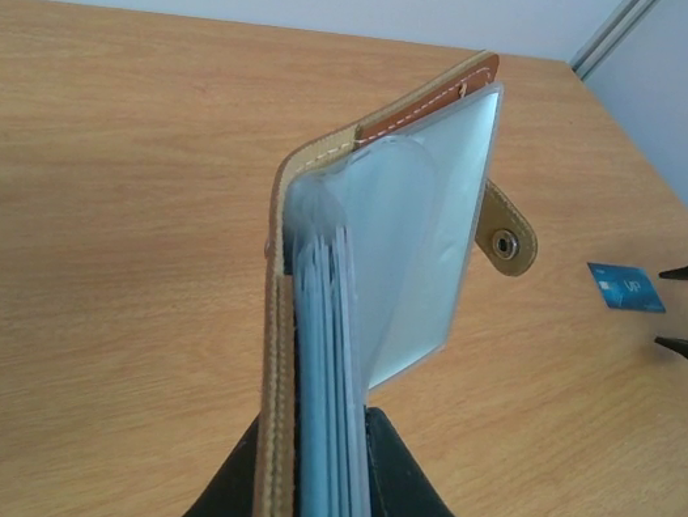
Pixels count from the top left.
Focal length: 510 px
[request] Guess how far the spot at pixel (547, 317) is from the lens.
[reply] 467 mm or so.
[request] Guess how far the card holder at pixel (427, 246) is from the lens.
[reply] 132 mm or so.
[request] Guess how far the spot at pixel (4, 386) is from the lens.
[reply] 265 mm or so.
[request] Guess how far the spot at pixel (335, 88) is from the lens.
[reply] 536 mm or so.
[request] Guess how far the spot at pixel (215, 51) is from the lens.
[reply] 493 mm or so.
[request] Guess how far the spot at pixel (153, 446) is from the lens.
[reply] 279 mm or so.
